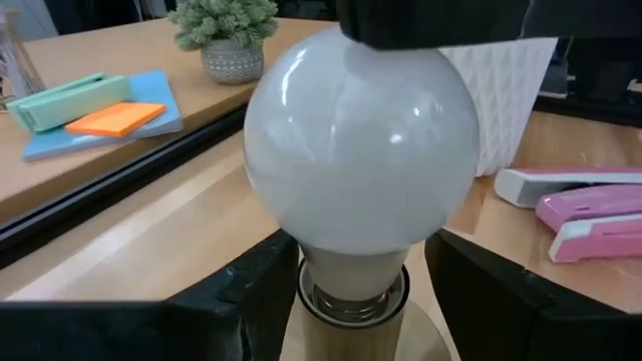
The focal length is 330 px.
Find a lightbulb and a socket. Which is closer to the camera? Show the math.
Lightbulb: at (358, 150), depth: about 6.4 cm
Socket: at (345, 326), depth: about 10.8 cm
Compare the depths: 6.4 < 10.8
Closer: lightbulb
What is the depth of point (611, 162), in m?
0.319
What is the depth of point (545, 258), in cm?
22.1
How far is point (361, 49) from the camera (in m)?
0.066
